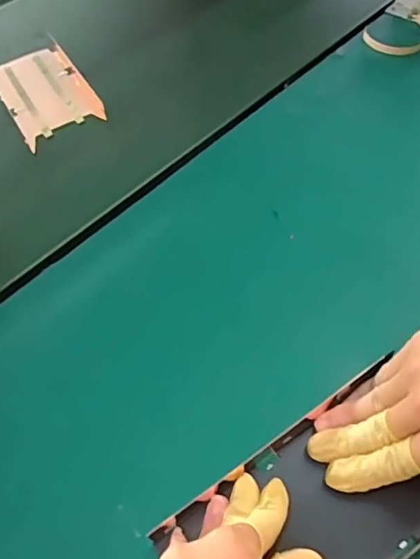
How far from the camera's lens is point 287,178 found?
1.425ft

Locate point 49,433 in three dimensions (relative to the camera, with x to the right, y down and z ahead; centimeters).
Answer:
(-11.3, 10.8, 35.5)

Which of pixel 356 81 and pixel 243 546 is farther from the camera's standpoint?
pixel 356 81

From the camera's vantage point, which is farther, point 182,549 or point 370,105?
point 370,105

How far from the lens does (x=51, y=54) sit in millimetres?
559

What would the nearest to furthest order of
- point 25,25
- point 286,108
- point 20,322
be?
point 20,322 → point 286,108 → point 25,25

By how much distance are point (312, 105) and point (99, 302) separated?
0.944ft

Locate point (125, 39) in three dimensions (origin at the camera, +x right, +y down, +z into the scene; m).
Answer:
(-0.107, -0.305, 0.611)

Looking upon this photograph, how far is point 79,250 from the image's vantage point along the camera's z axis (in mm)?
384

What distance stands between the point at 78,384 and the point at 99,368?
0.019 metres

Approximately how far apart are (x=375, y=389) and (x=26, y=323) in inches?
10.00

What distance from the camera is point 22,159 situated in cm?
48.0

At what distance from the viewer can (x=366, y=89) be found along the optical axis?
0.492 metres

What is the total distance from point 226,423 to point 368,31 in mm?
444

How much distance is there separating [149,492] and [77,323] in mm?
133

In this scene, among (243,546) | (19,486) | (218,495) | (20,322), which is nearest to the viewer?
(243,546)

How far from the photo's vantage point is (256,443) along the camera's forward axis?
1.189ft

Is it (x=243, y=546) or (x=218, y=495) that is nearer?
(x=243, y=546)

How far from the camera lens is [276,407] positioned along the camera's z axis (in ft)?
1.204

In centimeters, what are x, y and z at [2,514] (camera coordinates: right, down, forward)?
(-13.0, 14.7, 32.0)

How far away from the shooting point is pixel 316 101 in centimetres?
48.6

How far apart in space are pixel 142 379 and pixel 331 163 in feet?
0.863

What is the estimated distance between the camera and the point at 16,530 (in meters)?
0.316
